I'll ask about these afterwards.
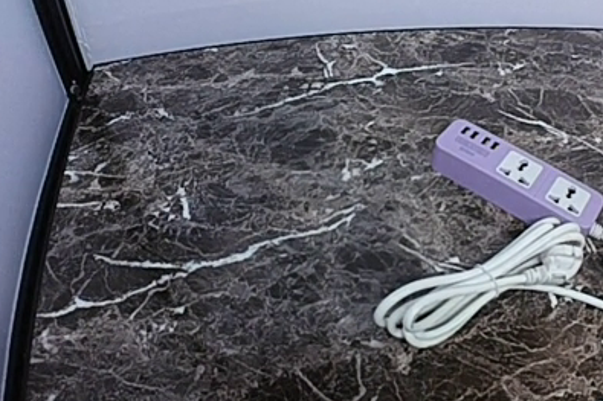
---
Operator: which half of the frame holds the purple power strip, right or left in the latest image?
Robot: right
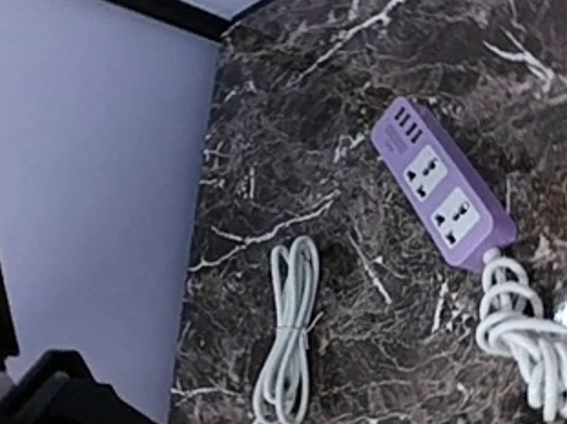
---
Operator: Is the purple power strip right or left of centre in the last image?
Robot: right
